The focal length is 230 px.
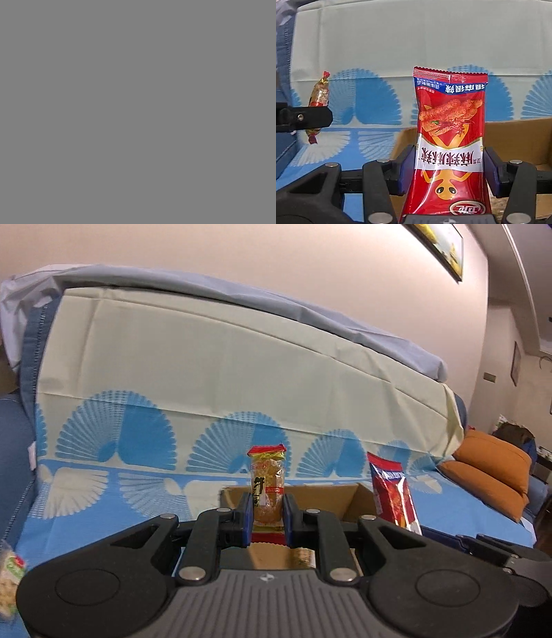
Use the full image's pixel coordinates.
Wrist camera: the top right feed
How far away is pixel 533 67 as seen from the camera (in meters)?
0.583

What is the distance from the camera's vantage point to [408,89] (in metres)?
0.629

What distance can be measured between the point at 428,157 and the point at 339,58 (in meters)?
0.571

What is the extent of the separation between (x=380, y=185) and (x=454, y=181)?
62 millimetres

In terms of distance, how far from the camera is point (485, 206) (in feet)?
0.394

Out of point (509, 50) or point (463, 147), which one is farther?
point (509, 50)

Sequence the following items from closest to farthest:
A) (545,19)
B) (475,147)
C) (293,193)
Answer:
1. (293,193)
2. (475,147)
3. (545,19)

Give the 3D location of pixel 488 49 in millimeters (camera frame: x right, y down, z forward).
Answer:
(196, -167, 591)

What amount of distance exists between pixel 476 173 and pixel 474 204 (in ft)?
0.065

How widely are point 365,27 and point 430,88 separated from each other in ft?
1.709

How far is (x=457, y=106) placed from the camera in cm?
15.9

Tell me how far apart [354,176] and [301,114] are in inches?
3.60

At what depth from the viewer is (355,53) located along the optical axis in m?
0.629

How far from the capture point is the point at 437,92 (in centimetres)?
16.3

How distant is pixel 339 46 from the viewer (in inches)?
24.83

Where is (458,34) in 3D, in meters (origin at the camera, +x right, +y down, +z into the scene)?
(0.114, -0.205, 0.593)

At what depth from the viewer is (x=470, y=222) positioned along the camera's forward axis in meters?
0.057

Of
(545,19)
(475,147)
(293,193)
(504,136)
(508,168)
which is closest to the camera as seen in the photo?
(293,193)

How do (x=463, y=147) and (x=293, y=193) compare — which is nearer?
(x=293, y=193)

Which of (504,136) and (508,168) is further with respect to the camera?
(504,136)

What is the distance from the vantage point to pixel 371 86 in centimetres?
63.8

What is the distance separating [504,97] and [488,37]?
0.172m

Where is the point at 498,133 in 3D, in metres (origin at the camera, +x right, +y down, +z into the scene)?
(0.146, 0.039, 0.394)
